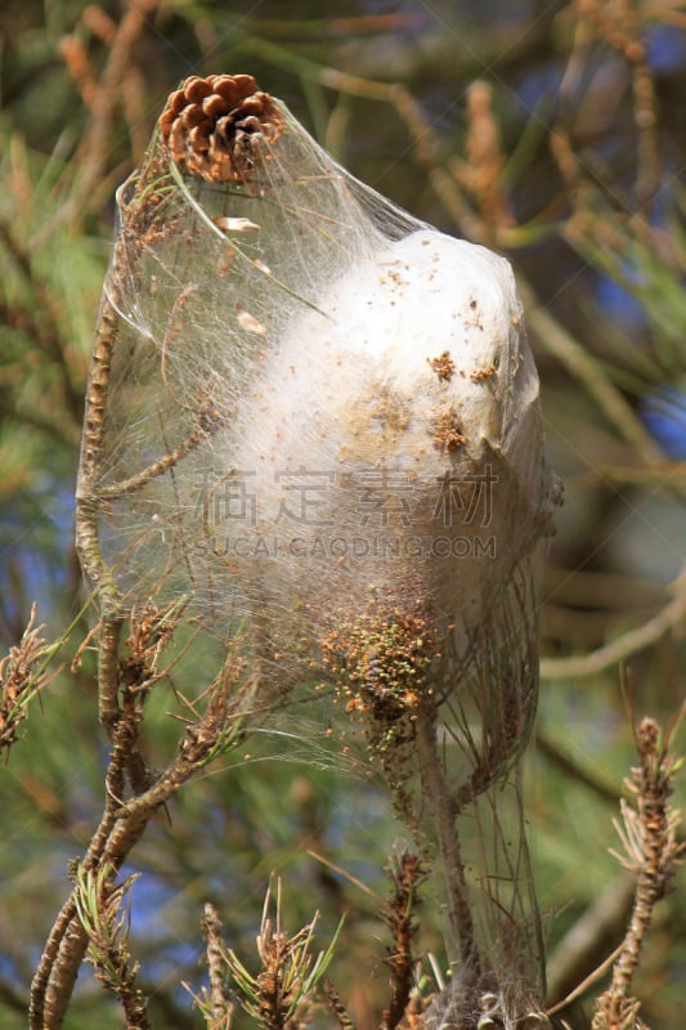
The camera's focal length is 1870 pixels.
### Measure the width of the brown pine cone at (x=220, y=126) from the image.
4.5 cm

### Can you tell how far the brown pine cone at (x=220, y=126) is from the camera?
68.2 cm

